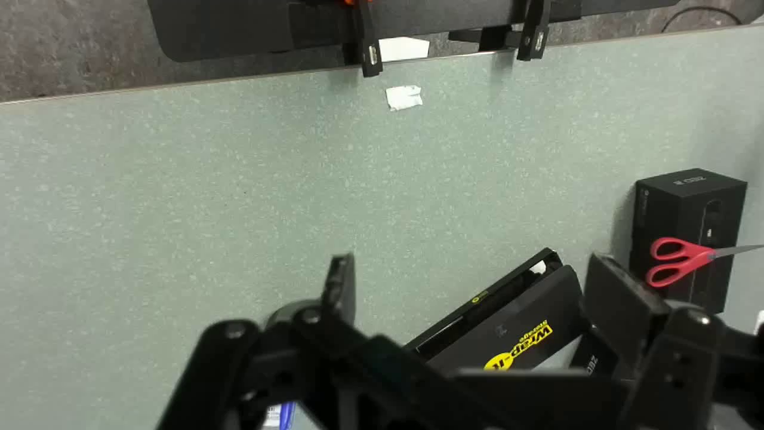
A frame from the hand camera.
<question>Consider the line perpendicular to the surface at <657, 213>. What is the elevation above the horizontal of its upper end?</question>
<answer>7 degrees</answer>
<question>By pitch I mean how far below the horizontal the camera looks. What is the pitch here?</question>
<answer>66 degrees</answer>
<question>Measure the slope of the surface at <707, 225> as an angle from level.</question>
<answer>2 degrees</answer>
